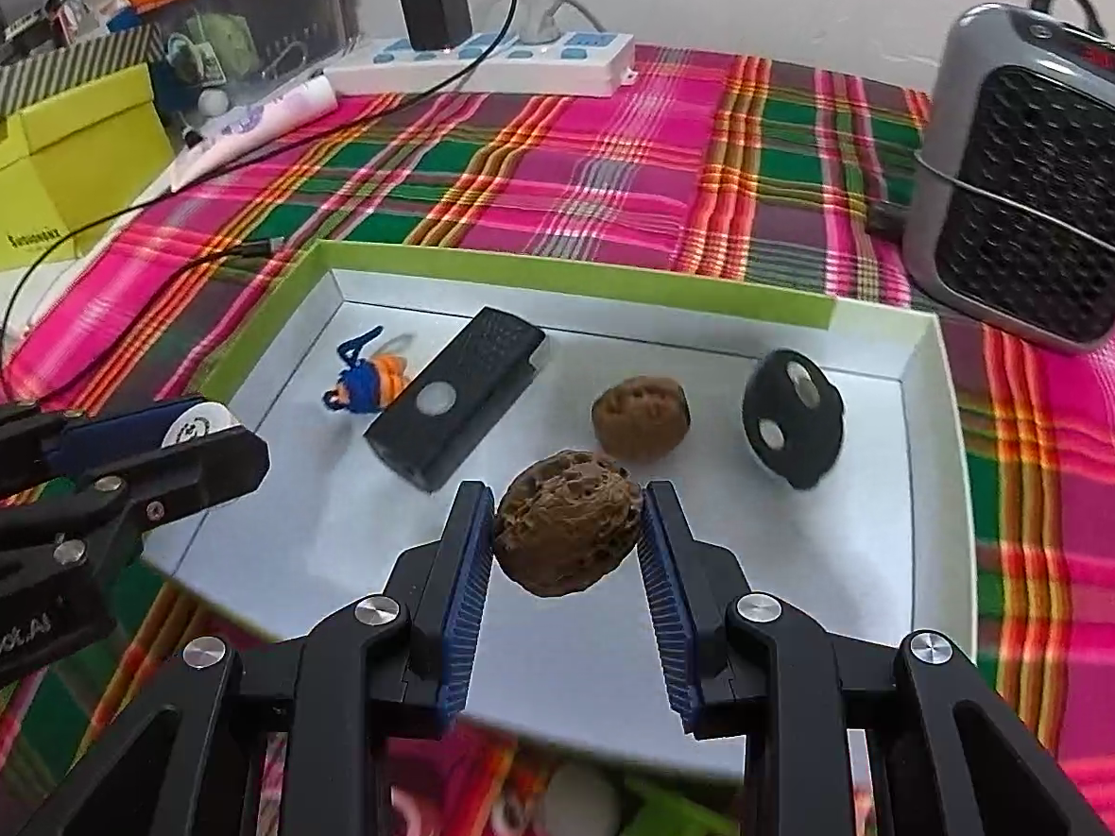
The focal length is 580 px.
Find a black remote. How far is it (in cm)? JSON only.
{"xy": [460, 395], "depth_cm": 18.1}
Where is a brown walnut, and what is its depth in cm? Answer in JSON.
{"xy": [571, 510], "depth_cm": 10.5}
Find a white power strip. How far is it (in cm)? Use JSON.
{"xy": [587, 62], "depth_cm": 35.9}
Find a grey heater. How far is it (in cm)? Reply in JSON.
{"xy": [1027, 161], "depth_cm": 14.9}
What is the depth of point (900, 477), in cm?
16.6
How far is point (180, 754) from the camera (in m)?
0.045
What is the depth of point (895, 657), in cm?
6.6
